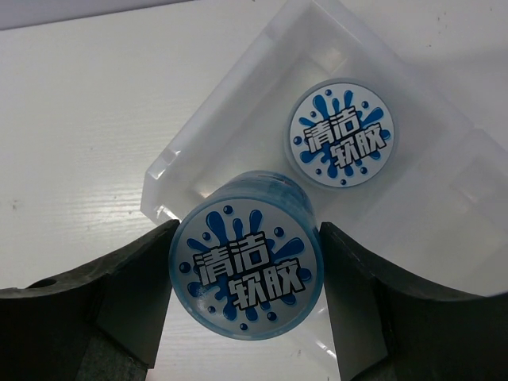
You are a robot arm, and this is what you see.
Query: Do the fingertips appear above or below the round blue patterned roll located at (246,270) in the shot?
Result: above
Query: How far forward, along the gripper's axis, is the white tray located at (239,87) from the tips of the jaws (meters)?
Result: 0.073 m
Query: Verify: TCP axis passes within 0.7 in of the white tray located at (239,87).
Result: no
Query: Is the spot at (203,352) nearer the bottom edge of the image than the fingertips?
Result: yes
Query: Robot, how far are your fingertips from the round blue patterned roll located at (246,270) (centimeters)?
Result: 3.0 cm
